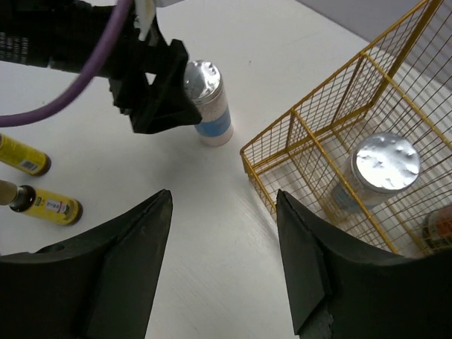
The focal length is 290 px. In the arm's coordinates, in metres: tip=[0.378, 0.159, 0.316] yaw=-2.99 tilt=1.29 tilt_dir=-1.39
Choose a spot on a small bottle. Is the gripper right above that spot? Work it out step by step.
Small bottle: pixel (36, 203)
Spot straight below the gripper: (253, 255)
Offset right in the image ≈ -0.284 m
Offset up in the image ≈ 0.057 m
Image right, in the arm's axes = (cos(yaw), sin(yaw)) = (cos(-2.99), sin(-2.99)) = (-0.989, -0.151)
Image up, in the arm's axes = (-sin(yaw), cos(yaw)) = (0.151, -0.989)
Move = offset right × image right + offset up × image up = -0.284 × (-0.989, -0.151) + 0.057 × (0.151, -0.989) = (0.289, -0.013) m
Target = tip + move = (0.378, 0.159) + (0.289, -0.013) = (0.667, 0.146) m
Distance to move = √(0.289² + (-0.013)²) = 0.289 m
Lined up (within 0.02 m)? 0.289 ≥ 0.02, so no
